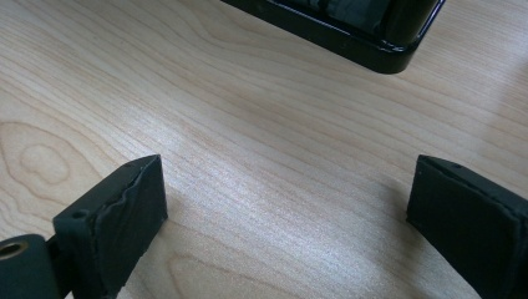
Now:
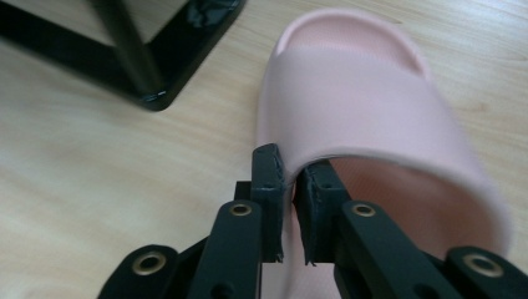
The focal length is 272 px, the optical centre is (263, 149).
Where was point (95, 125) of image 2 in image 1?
[303, 76]
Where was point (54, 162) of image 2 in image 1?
[253, 116]
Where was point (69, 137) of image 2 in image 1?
[269, 87]
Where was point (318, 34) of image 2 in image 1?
out of view
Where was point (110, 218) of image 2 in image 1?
[352, 210]
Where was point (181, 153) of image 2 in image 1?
[438, 130]
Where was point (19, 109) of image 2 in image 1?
[199, 44]
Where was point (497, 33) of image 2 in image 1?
out of view
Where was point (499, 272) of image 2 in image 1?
on the gripper
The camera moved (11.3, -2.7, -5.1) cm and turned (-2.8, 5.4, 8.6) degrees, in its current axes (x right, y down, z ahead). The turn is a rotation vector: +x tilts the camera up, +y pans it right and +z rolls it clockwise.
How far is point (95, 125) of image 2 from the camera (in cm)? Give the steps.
Same point in image 1: (303, 76)
Lens distortion: small
Without the rotation = (303, 76) rotated by (2.8, -5.4, -8.6) degrees = (265, 59)
Parallax in x = 265 - 95 = 170 px
Pixels from centre = 265 - 263 = 2 px
Depth = (focal length · move right - pixels from centre · move ahead) / parallax = (272 · 11.3 - 2 · (-5.1)) / 170 = (3073.6 - (-10.2)) / 170 = 3083.8 / 170 = 18.1 cm
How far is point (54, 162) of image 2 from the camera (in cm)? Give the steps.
Same point in image 1: (253, 116)
Lens distortion: small
Without the rotation = (253, 116) rotated by (2.8, -5.4, -8.6) degrees = (221, 106)
Parallax in x = 221 - 54 = 167 px
Pixels from centre = 221 - 263 = -42 px
Depth = (focal length · move right - pixels from centre · move ahead) / parallax = (272 · 11.3 - (-42) · (-5.1)) / 167 = (3073.6 - 214.2) / 167 = 2859.4 / 167 = 17.1 cm
